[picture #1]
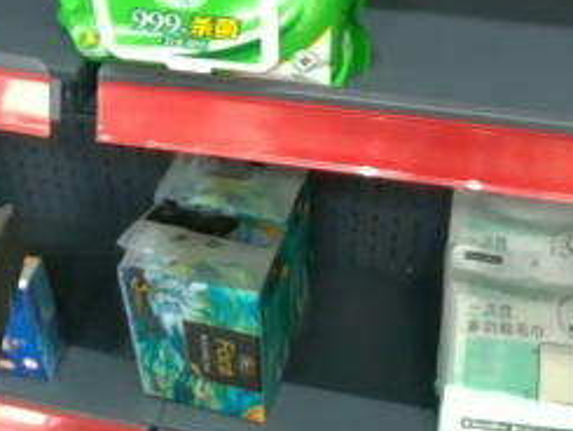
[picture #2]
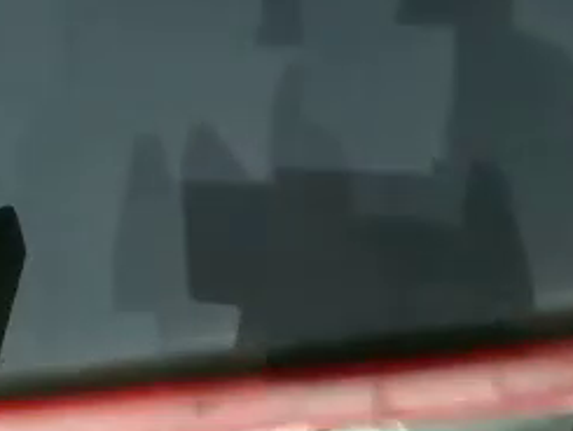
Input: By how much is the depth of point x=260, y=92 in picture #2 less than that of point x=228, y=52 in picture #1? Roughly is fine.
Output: 265mm
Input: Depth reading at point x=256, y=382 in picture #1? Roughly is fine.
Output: 699mm
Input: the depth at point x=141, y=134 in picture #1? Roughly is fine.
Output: 490mm
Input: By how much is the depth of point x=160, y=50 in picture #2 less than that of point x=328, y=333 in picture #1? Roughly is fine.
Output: 621mm
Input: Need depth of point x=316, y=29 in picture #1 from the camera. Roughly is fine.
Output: 456mm
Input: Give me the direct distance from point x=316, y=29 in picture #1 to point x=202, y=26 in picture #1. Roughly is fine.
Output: 67mm
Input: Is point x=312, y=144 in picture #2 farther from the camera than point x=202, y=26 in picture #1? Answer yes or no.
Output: No
